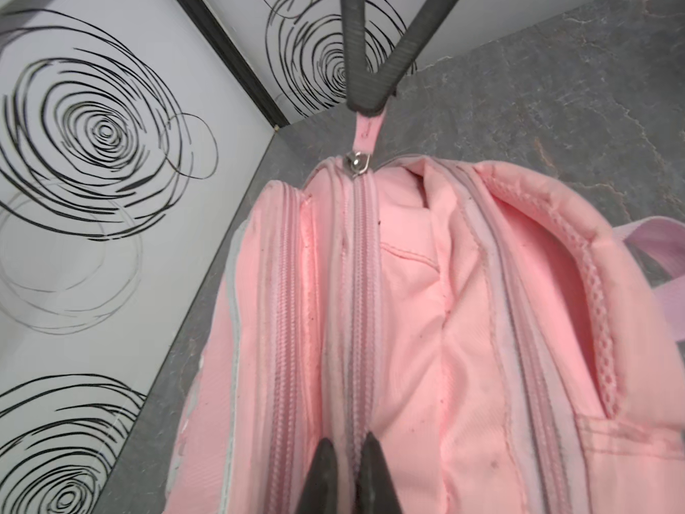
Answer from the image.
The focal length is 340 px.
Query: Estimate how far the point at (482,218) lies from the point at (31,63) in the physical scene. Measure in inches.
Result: 25.5 inches.
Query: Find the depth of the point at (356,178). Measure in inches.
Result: 6.1 inches.
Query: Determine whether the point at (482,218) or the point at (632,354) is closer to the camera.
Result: The point at (632,354).
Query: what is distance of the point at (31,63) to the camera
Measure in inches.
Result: 19.3 inches.
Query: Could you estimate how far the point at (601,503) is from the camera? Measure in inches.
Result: 3.7 inches.
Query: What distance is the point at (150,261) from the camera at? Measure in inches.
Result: 23.6 inches.
